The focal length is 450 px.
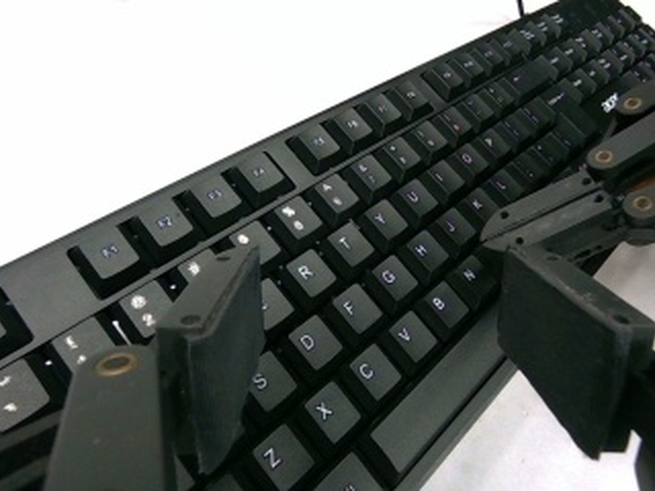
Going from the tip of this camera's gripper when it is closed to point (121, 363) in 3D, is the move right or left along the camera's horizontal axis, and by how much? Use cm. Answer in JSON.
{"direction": "left", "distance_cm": 4.5}

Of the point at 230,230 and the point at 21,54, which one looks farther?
the point at 21,54

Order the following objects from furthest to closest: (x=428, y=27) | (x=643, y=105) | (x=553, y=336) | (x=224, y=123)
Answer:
(x=428, y=27) > (x=224, y=123) > (x=643, y=105) > (x=553, y=336)

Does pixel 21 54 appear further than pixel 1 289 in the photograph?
Yes

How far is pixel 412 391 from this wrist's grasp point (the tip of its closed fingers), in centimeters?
5.2

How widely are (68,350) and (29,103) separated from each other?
112 mm

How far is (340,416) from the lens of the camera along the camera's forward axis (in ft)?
0.437

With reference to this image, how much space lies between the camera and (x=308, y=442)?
0.129 meters

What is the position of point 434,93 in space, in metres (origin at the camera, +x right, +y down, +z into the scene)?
(0.052, -0.074, 0.213)

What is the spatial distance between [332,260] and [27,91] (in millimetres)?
141

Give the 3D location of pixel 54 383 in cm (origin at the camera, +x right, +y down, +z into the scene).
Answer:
(-7.2, 3.7, 12.0)

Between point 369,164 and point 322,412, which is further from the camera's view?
point 369,164

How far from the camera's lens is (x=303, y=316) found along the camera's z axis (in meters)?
0.148

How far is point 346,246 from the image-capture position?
0.158 meters

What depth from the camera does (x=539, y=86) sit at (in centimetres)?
23.5

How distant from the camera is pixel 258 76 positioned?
0.216 metres

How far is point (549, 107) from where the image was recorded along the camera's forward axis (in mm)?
228

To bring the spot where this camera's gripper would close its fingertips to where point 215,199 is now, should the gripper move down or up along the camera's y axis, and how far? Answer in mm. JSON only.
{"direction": "up", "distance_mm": 23}

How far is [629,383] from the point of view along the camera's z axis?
0.216 ft

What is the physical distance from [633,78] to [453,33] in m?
0.117

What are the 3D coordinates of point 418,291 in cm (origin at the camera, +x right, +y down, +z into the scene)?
(3.3, 1.7, 16.1)

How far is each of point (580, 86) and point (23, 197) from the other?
27.4 centimetres

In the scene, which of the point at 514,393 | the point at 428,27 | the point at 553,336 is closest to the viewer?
the point at 553,336

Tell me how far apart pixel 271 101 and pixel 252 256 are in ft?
0.432

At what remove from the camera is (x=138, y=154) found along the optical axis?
180 millimetres

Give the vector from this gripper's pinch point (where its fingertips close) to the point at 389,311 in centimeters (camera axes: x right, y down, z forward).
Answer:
(0.7, 1.6, 4.1)

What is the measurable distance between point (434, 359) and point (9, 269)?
0.136 m
